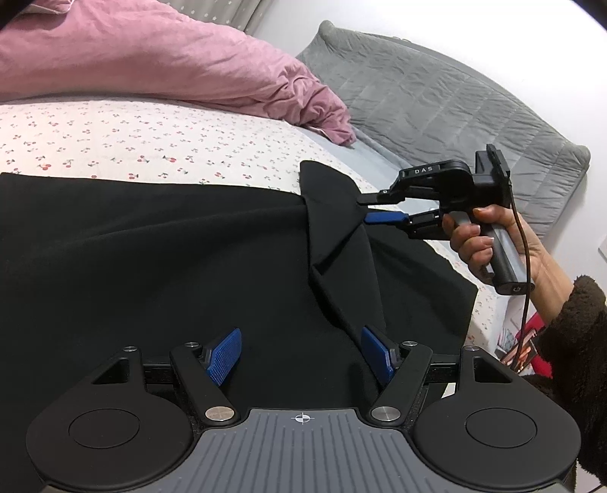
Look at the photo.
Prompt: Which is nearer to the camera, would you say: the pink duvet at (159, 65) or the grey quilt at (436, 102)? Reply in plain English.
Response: Of the pink duvet at (159, 65) and the grey quilt at (436, 102), the camera is closer to the pink duvet.

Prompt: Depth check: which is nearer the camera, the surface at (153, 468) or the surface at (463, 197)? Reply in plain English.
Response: Looking at the surface at (153, 468) and the surface at (463, 197), what sits nearer the lens is the surface at (153, 468).

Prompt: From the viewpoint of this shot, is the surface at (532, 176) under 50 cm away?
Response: no

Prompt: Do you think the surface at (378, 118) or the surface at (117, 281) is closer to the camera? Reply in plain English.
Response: Comparing the surface at (378, 118) with the surface at (117, 281), the nearer to the camera is the surface at (117, 281).

